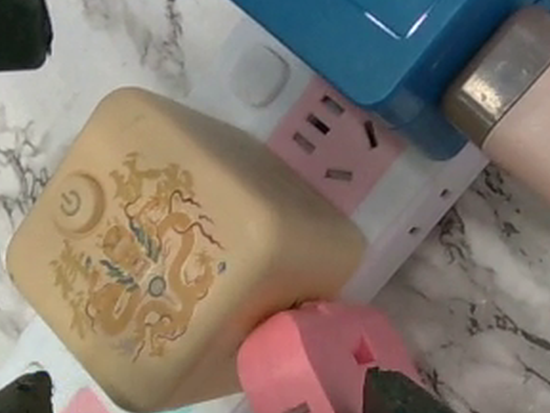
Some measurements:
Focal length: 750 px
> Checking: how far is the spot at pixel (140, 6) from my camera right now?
I'd estimate 281 millimetres.
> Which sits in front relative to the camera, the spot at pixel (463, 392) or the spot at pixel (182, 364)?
The spot at pixel (182, 364), it seems.
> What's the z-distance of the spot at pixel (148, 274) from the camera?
Depth: 157 millimetres.
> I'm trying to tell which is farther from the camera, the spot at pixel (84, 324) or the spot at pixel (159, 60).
the spot at pixel (159, 60)
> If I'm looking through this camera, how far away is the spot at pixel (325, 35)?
Its depth is about 147 millimetres.
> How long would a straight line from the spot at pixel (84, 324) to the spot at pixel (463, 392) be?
My estimate is 111 millimetres.
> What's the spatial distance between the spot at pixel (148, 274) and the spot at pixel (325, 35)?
Roughly 60 millimetres in a straight line.
